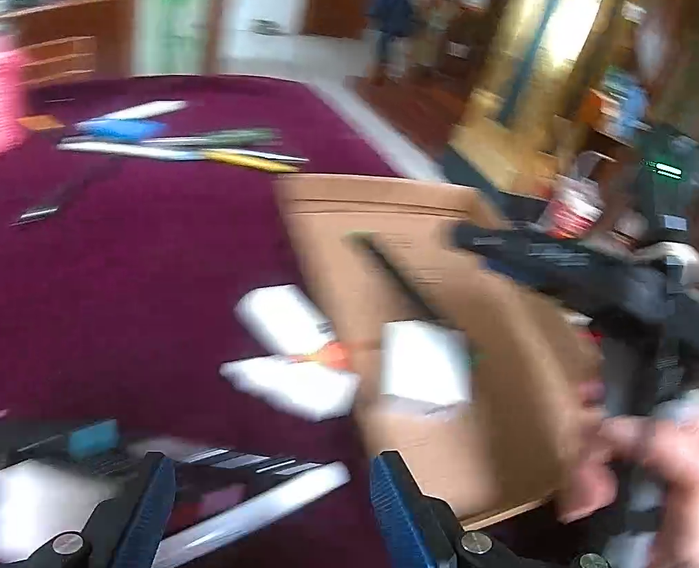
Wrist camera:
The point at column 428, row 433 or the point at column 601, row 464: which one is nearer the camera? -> point at column 601, row 464
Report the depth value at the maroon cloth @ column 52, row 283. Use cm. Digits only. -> 25.6
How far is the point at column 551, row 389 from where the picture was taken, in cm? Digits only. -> 31.9
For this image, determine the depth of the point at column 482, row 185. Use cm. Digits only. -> 216.4
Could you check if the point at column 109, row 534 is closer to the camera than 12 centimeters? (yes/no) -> Yes.
